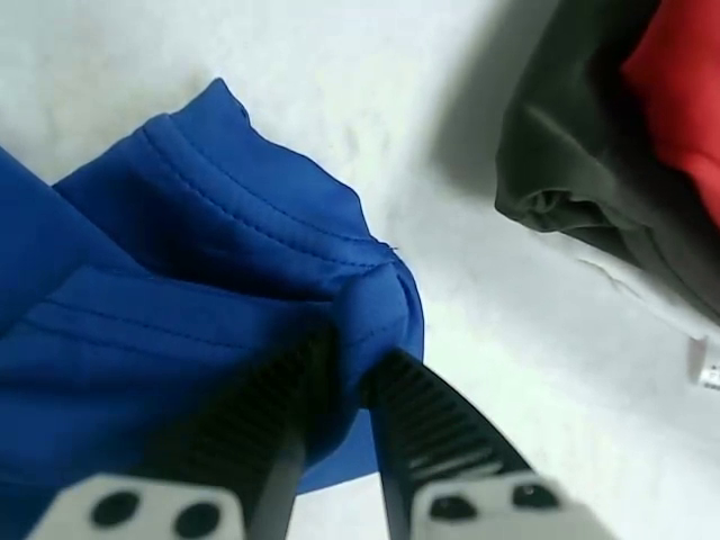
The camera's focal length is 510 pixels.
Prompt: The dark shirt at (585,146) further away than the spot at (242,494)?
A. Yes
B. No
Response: A. Yes

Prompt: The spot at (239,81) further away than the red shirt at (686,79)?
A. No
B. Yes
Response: B. Yes

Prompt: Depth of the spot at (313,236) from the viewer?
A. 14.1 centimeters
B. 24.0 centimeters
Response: A. 14.1 centimeters

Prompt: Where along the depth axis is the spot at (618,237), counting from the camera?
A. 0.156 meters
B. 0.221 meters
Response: A. 0.156 meters

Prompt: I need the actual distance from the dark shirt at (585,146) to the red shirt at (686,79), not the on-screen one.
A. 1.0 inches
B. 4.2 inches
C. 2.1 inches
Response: A. 1.0 inches

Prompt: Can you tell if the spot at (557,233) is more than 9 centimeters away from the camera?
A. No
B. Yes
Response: B. Yes

